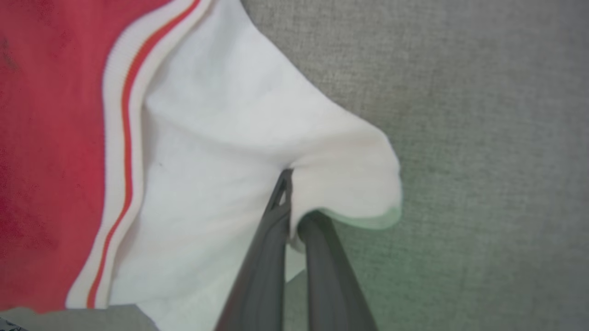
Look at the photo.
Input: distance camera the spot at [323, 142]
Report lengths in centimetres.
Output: 9.0 centimetres
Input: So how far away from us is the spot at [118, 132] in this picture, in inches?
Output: 3.9 inches
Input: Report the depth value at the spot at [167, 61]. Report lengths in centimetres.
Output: 9.2 centimetres
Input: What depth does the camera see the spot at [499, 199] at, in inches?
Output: 3.4 inches
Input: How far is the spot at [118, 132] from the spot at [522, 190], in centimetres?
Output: 17.3 centimetres
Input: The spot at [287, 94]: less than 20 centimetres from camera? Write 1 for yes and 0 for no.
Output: 1
